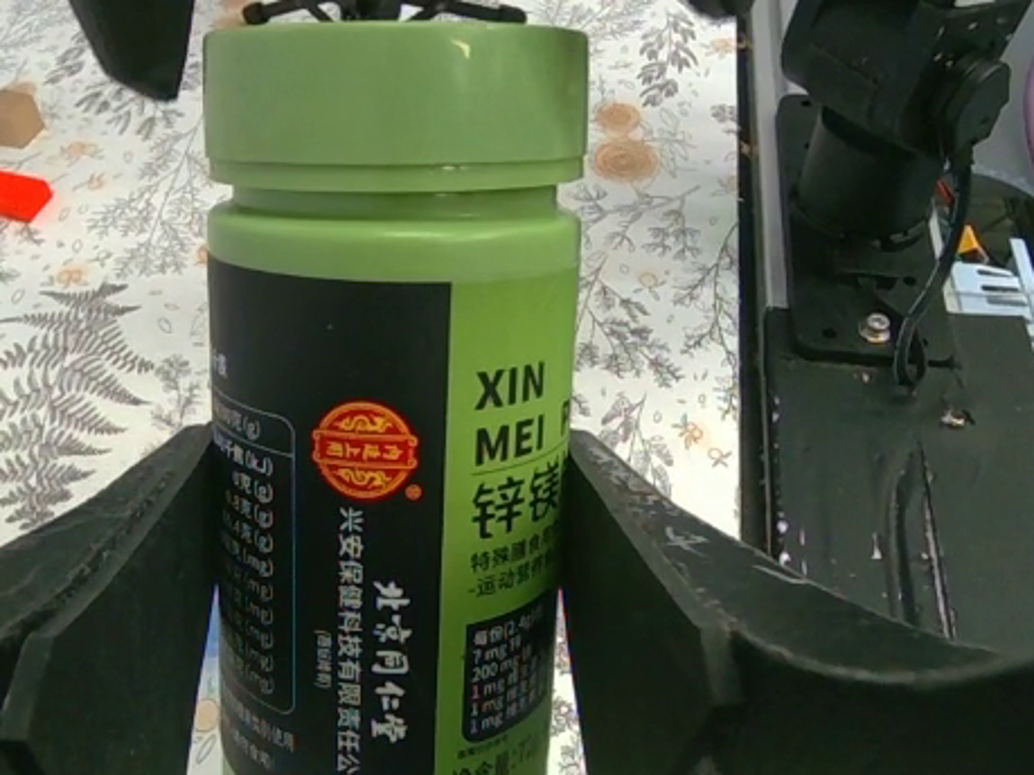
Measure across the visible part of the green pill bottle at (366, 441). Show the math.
True size: about 4.4 cm
Edge pixels: (217, 441), (566, 441)
Size in pixels = 566 - 217 = 349 px
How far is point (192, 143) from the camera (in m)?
0.613
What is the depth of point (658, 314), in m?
0.486
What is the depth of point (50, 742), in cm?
7.4
